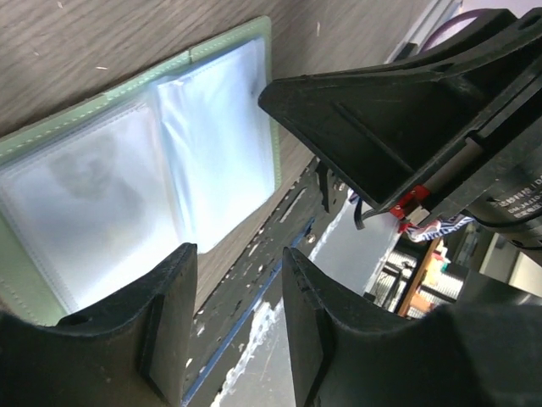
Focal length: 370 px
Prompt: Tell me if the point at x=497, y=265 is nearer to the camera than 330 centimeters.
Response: no

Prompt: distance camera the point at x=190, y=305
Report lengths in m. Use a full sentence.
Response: Measured from the camera, the point at x=190, y=305 is 0.129 meters away.

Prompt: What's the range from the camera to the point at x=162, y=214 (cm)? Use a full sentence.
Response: In camera coordinates, the point at x=162, y=214 has a depth of 15.4 centimeters.

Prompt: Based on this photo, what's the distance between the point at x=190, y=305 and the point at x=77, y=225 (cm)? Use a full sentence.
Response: The direct distance between the point at x=190, y=305 and the point at x=77, y=225 works out to 4.8 centimeters.

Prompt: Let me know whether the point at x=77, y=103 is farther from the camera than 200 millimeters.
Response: no

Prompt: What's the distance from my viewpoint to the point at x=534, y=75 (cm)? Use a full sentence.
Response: In this image, the depth of the point at x=534, y=75 is roughly 14.6 centimeters.

